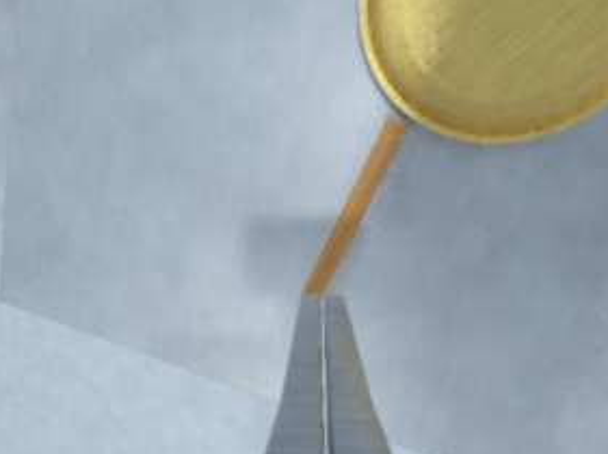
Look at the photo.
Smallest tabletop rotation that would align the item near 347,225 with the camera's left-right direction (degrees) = 65
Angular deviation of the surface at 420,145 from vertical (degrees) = 90
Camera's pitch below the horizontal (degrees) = 74
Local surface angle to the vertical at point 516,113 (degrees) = 73
